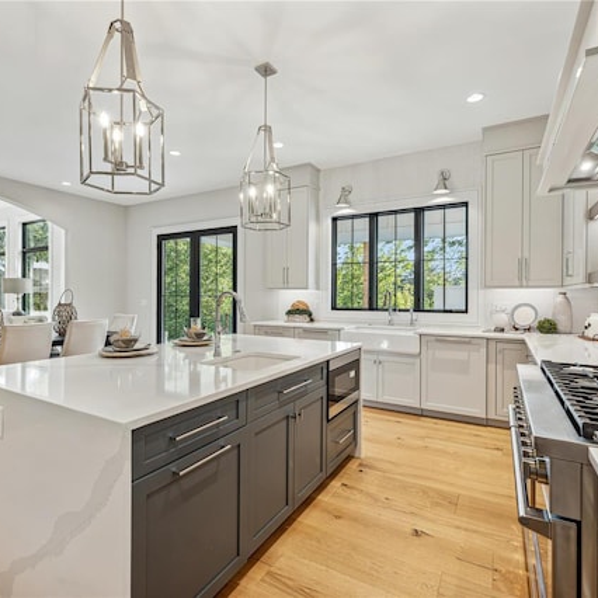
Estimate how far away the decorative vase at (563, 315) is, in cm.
358.8
